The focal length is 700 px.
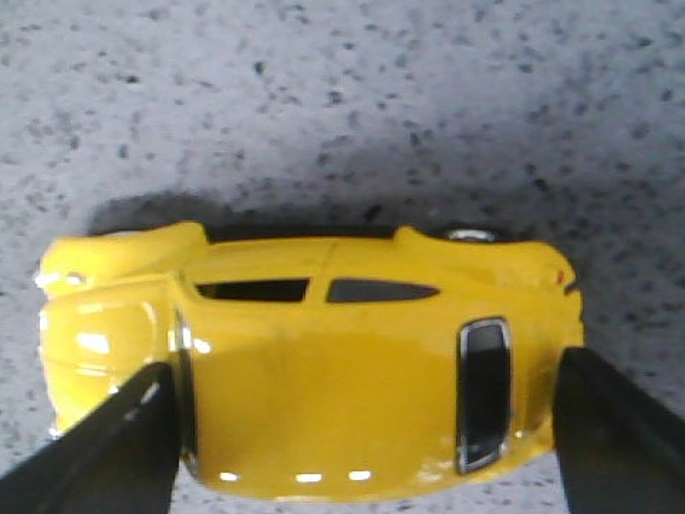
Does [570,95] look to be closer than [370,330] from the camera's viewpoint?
No

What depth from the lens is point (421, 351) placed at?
109 millimetres

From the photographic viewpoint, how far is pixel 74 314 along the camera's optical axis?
0.12 m

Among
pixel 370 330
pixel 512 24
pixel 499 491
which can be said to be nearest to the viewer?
pixel 370 330

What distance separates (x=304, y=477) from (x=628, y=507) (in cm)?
4.7

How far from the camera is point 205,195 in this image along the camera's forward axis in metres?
0.15

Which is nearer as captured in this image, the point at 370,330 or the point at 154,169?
the point at 370,330

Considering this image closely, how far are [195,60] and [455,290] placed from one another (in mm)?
72

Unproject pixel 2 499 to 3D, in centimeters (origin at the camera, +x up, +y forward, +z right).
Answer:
(-2.6, 7.8, -3.6)

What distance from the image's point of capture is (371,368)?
0.356ft

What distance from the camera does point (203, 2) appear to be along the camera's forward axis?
0.454ft

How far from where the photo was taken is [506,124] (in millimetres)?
136

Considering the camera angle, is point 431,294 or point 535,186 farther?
point 535,186

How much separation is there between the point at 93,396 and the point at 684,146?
0.12 metres

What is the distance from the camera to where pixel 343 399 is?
4.29 inches

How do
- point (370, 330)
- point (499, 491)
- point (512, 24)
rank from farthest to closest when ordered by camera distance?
point (499, 491) > point (512, 24) > point (370, 330)

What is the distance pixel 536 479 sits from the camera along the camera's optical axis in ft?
0.50

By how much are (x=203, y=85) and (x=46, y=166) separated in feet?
0.13

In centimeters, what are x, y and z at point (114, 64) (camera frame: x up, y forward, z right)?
(3.9, 14.3, -4.7)

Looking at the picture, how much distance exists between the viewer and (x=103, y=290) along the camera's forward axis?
12.2 cm

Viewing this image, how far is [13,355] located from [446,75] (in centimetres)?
11.3

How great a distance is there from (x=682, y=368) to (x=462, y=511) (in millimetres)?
56

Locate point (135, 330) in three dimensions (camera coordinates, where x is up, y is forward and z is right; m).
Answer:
(-0.012, 0.119, -0.034)
